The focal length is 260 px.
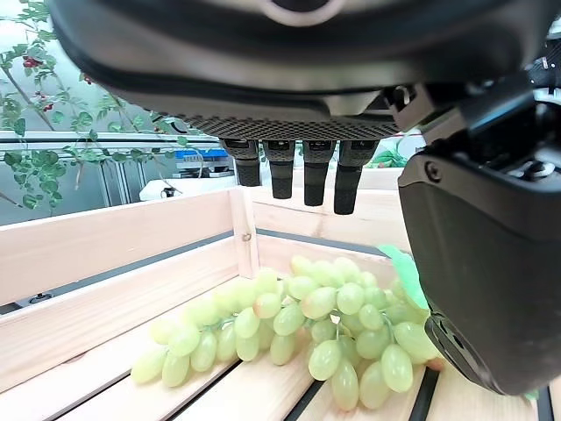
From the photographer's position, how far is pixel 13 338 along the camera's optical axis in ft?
0.701

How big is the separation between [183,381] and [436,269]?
215 millimetres

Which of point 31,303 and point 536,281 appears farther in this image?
point 31,303

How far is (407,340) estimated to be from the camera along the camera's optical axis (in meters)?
0.190

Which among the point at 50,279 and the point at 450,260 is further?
the point at 50,279

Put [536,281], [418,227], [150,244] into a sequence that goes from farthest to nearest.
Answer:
[150,244] → [418,227] → [536,281]

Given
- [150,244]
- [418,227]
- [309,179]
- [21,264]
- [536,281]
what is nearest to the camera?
[536,281]

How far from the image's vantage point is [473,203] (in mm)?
55

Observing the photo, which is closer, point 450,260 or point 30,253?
point 450,260

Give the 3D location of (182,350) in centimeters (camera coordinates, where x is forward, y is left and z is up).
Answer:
(21.8, 9.1, -10.7)

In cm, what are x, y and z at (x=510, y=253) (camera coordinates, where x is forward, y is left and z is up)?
(5.3, -4.3, -0.6)

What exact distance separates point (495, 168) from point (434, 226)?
20mm

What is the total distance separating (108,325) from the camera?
26.6cm

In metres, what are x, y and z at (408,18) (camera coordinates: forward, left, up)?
(0.039, -0.017, 0.030)

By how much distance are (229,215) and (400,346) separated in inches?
10.92

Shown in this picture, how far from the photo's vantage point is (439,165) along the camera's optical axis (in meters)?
0.061

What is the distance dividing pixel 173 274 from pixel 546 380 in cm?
33.2

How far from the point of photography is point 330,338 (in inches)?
8.29

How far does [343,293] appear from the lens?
0.214 meters

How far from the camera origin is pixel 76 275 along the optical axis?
0.828 feet

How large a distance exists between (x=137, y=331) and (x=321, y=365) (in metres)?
0.206

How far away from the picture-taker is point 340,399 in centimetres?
17.7

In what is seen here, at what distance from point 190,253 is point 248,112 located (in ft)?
1.023
